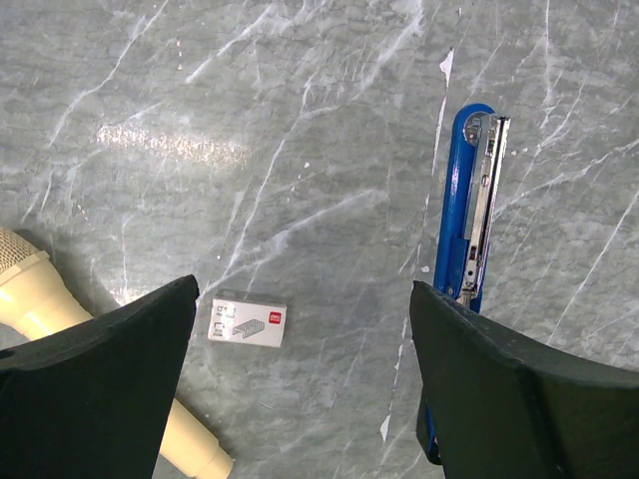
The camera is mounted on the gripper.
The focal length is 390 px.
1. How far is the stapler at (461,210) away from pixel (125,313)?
26.4 cm
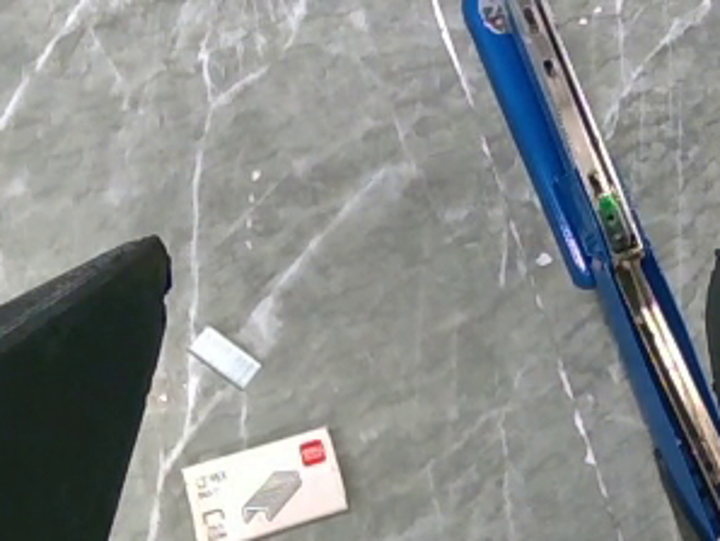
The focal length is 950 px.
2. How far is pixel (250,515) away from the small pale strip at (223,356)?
6.2 cm
